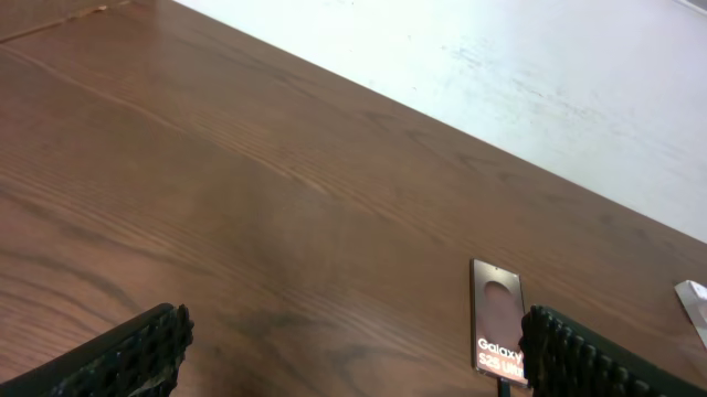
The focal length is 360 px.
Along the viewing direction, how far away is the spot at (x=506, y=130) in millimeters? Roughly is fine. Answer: 756 millimeters
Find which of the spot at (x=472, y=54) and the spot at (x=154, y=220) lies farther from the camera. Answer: the spot at (x=472, y=54)
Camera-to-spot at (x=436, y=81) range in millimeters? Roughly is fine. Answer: 728 millimeters
